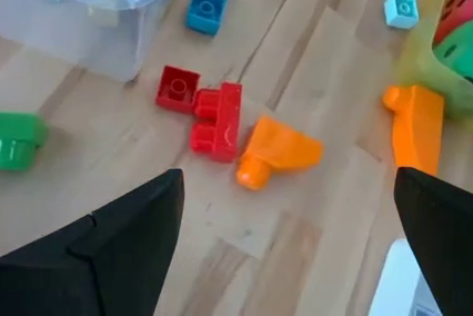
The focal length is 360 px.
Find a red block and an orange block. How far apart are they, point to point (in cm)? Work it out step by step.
Red block: pixel (179, 80), depth ≈ 31.1 cm
Orange block: pixel (282, 150), depth ≈ 30.6 cm
Offset across the image ≈ 10.7 cm
Depth offset = 31.1 − 30.6 = 0.5 cm
Total distance = √(offset across the image² + depth offset²) = √(10.7² + 0.5²) = 10.7 cm
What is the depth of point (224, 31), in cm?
36.6
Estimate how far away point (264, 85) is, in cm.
35.9
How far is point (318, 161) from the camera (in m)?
0.314
